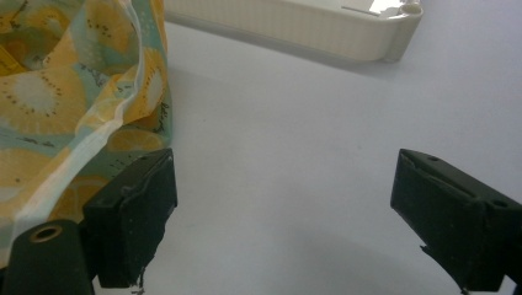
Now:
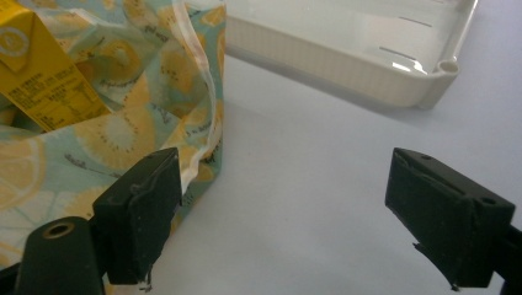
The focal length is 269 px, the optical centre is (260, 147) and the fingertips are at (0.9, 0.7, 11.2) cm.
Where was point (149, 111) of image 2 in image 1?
[76, 71]
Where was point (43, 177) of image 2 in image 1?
out of view
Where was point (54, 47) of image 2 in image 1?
out of view
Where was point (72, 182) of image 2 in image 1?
out of view
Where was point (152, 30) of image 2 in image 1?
out of view
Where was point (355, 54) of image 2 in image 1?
[312, 4]
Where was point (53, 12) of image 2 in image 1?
out of view
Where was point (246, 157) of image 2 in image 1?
[201, 124]
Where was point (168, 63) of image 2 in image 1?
[95, 15]
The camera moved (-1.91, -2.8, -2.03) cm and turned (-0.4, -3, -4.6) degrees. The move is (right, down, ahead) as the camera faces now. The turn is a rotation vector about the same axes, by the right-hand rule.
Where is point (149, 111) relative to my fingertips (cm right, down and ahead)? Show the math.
Same point in image 1: (76, 71)
Lens distortion: small
Corrected for the turn = (76, 71) rotated by (0.4, 3, 4.6) degrees = (102, 58)
Disparity in y = 58 - 111 = -53 px
Pixels from centre = 58 - 147 = -89 px
Depth = (focal length · move down - pixels from centre · move ahead) / disparity = (269 · (-2.8) - (-89) · (-2.03)) / (-53) = (-753.2 - 180.67) / (-53) = -933.87 / (-53) = 17.6 cm
Right of the camera = (x - centre x) · depth / focal length = (149 - 260) · 17.6 / 269 = -7.3 cm
Down from the camera = (y - centre y) · depth / focal length = (111 - 147) · 17.6 / 269 = -2.4 cm
Offset = (right, down, depth) - fingertips = (-7.3, -2.4, 17.6) - (0.9, 0.7, 11.2) = (-8.2, -3.1, 6.4) cm
Between the fingers? no
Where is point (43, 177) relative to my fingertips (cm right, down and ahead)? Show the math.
Same point in image 1: out of view, so can't triangulate
Estimated depth ≈ 12.7 cm
Right of the camera ≈ -10.4 cm
Down from the camera ≈ 1.5 cm
Offset = (right, down, depth) - fingertips = (-10.4, 1.5, 12.7) - (0.9, 0.7, 11.2) = (-11.3, 0.8, 1.5) cm
Between the fingers? no
